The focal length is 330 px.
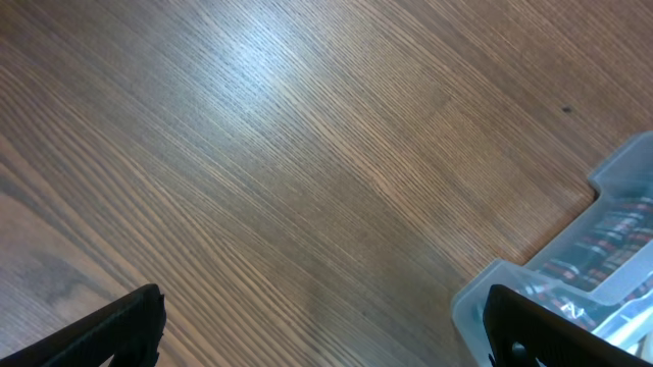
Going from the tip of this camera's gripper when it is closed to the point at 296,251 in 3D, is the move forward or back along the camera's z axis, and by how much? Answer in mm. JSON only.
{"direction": "forward", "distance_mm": 196}

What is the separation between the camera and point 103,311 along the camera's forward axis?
7.4 centimetres

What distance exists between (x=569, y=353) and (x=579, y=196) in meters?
0.285

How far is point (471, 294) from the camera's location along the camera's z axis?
0.293 metres

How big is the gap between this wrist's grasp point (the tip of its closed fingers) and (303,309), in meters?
0.216

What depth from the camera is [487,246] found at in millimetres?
292

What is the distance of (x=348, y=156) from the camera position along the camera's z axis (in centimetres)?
28.5

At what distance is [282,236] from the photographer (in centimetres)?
29.0

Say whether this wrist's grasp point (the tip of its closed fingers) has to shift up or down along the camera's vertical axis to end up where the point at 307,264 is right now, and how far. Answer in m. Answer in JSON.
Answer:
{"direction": "down", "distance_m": 0.037}

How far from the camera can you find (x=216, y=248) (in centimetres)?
29.1

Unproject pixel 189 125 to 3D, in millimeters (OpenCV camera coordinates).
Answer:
(-118, -50, 282)

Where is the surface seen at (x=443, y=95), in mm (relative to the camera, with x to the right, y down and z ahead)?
(98, -76, 281)

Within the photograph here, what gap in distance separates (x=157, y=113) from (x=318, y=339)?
244 millimetres

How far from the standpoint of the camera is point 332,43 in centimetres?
27.8

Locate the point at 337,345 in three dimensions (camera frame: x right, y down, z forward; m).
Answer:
(0.009, 0.145, 0.298)

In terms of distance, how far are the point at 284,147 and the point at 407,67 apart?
0.125 meters

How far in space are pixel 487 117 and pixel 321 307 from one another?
22.0 centimetres

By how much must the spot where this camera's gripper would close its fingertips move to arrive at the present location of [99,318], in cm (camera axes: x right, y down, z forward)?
(-4.8, -0.5, -2.4)

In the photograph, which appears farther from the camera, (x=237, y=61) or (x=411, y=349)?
(x=411, y=349)

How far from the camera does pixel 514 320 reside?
0.081 meters

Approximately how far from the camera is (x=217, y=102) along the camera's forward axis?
0.281 metres

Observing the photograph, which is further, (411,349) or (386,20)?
(411,349)

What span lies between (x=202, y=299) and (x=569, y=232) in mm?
331

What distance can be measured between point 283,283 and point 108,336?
229 mm
